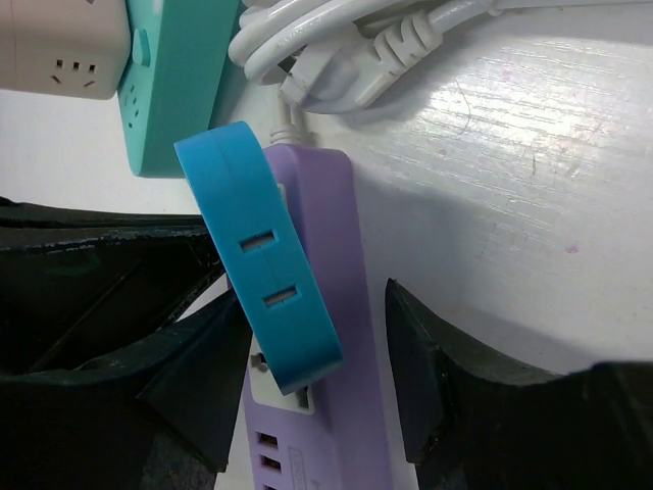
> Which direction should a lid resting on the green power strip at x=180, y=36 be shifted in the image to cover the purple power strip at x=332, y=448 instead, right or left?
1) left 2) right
2
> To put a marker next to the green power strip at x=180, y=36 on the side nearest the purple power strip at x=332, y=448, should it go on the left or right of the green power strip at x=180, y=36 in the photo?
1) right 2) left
1
